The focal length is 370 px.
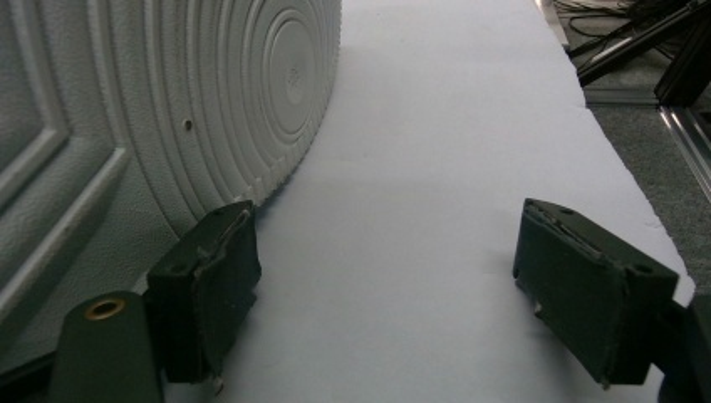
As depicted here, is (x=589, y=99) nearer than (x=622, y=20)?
Yes

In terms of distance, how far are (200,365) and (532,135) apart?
132mm

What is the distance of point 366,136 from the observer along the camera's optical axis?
0.147 metres

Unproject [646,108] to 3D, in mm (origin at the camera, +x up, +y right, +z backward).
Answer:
(264, 830, -1029)

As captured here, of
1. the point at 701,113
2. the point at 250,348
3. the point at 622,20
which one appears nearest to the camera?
the point at 250,348

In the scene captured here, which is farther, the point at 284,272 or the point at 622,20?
the point at 622,20

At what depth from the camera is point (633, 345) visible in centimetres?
6.2

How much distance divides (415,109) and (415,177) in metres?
0.039

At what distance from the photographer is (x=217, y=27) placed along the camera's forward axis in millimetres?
81

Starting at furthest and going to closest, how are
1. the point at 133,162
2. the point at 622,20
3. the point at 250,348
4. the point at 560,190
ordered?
the point at 622,20 → the point at 560,190 → the point at 250,348 → the point at 133,162

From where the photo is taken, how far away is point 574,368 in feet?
0.257

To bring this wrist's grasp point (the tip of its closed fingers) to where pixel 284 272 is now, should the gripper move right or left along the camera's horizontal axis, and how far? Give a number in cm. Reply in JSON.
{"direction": "left", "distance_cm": 3.0}

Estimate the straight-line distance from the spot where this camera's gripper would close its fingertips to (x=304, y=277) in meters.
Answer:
0.029

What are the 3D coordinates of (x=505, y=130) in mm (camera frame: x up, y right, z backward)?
(28, 59, -141)

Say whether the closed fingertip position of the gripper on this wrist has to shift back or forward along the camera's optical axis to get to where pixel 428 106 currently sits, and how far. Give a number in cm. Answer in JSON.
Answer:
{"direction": "forward", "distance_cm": 4.3}

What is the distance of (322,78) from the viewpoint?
0.148m

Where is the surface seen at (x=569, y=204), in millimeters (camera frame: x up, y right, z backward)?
(-1, 69, -117)

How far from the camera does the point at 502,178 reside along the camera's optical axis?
0.414 ft

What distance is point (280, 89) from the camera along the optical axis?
115 millimetres

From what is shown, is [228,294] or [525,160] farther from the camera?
[525,160]

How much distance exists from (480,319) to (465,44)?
144 mm

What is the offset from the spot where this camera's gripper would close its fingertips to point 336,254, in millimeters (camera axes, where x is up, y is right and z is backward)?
(-10, -15, -1)

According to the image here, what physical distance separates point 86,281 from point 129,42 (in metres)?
0.041

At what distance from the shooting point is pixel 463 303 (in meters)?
0.100

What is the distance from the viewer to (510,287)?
0.099 metres

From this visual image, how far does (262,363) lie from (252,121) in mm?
65
